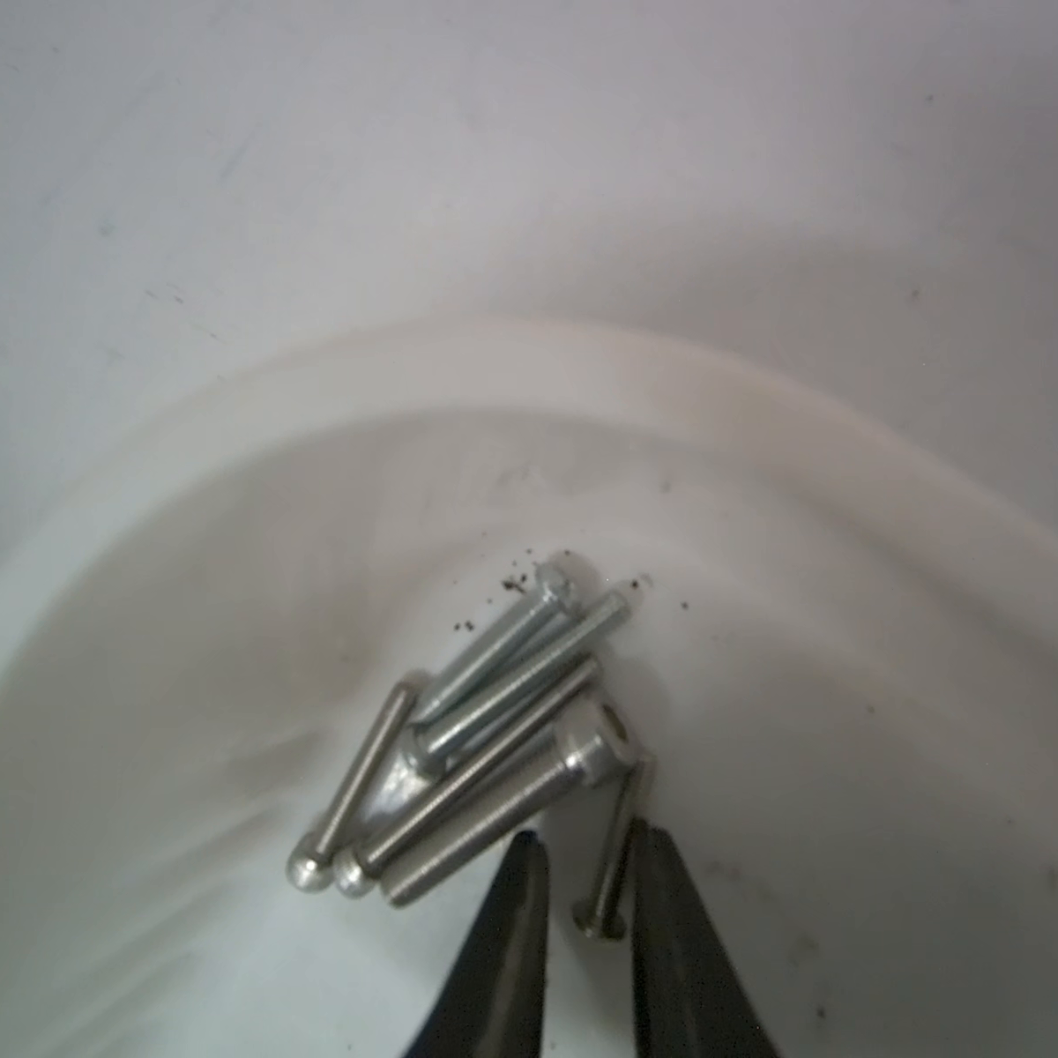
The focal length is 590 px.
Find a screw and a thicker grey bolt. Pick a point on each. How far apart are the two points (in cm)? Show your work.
Screw: at (587, 751), depth ≈ 9.4 cm
Thicker grey bolt: at (552, 597), depth ≈ 9.8 cm
Offset across the image ≈ 2.3 cm
Depth offset = 9.8 − 9.4 = 0.4 cm
Distance = √(offset across the image² + depth offset²) = √(2.3² + 0.4²) = 2.3 cm
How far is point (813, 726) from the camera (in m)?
0.095
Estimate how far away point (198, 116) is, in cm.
11.3
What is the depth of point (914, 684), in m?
0.093
